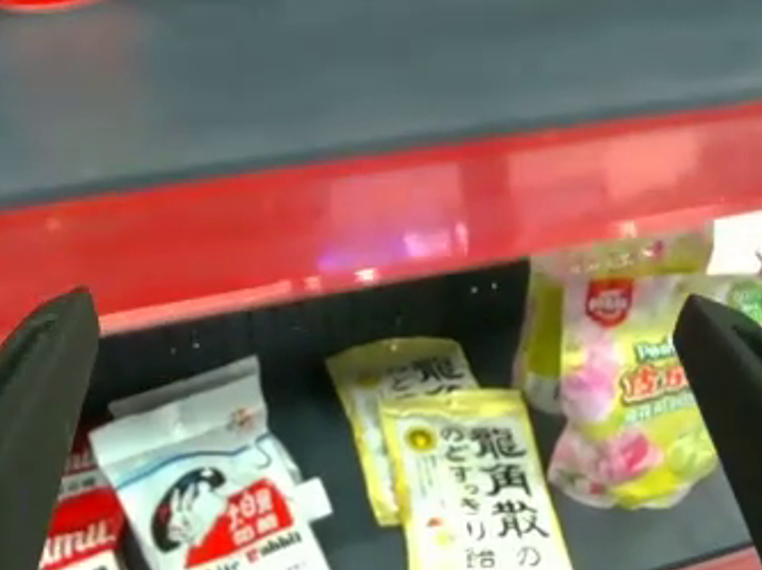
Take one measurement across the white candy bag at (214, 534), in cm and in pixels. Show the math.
Actual span ≈ 11.9 cm
Edges: (149, 562), (296, 499)
Apparent span = √((296 - 149)² + (562 - 499)²) = 160 px
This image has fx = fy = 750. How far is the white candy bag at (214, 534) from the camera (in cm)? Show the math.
Depth = focal length · actual span / apparent span = 750 · 11.9 / 160 = 55.8 cm
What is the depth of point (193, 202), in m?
0.224
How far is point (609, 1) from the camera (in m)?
0.322
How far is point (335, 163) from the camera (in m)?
0.232
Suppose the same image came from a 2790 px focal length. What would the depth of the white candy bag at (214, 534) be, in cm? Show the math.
Depth = focal length · actual span / apparent span = 2790 · 11.9 / 160 = 207.5 cm
